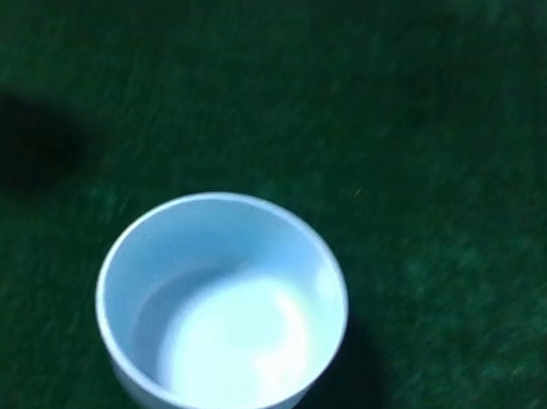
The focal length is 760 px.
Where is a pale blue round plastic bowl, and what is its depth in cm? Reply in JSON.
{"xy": [165, 399], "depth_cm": 32.0}
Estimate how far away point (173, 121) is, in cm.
47.2
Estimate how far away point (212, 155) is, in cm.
46.1
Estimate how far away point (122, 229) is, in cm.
42.6
